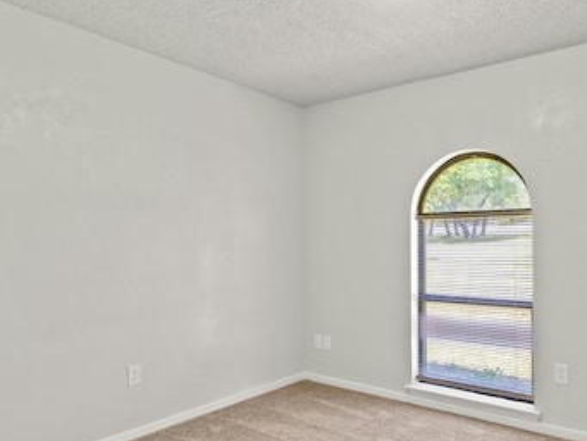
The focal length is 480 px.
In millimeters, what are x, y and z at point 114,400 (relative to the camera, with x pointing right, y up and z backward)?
(-1079, -1117, -3085)

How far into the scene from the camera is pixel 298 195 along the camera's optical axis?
4363 mm

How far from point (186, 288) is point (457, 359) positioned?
205 cm

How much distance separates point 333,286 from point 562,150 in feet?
6.88

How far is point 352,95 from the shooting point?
404 centimetres

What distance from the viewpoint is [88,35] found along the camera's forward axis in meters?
3.09

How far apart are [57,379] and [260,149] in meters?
2.17

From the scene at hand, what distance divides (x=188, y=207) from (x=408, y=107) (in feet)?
5.91

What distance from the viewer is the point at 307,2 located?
2546mm

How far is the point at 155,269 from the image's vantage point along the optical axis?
10.9 ft

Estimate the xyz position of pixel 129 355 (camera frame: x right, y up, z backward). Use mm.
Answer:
(-1008, -863, -3167)

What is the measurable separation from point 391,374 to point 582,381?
141 cm

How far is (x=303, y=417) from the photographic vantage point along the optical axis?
332 cm

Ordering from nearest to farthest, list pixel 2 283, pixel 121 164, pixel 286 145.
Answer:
pixel 2 283 < pixel 121 164 < pixel 286 145

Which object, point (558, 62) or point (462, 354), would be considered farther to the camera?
point (462, 354)

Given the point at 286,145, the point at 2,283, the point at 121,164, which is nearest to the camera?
the point at 2,283

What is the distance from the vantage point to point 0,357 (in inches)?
105

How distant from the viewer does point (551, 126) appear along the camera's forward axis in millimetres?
2924

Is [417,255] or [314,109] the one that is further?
[314,109]

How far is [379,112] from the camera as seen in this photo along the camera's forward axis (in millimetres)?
3853

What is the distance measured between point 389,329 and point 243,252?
4.31 ft

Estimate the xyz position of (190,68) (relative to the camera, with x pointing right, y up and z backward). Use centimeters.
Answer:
(-70, 106, -358)

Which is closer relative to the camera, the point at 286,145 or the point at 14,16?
the point at 14,16
